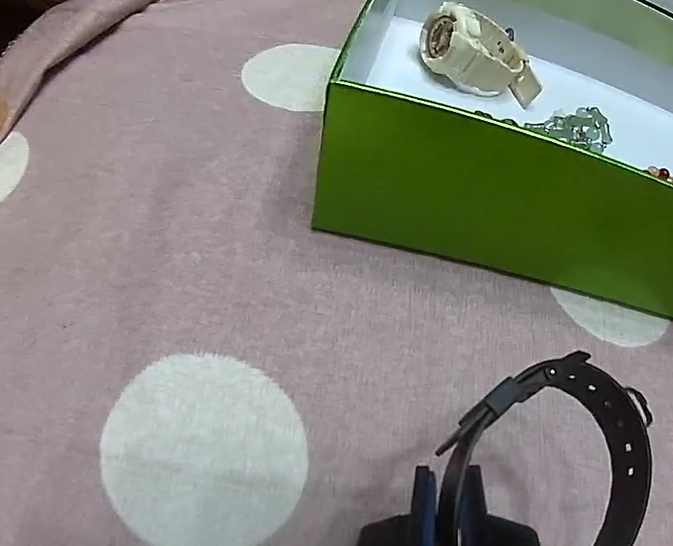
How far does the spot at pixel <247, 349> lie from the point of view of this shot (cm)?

18.2 centimetres.

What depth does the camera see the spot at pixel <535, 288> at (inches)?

8.3 inches.

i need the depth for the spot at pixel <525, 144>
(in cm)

15.5 centimetres.

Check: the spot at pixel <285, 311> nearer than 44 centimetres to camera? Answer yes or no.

Yes.

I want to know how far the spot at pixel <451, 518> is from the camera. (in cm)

10.1 centimetres.

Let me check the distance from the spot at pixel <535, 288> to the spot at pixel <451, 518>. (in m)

0.134 metres.

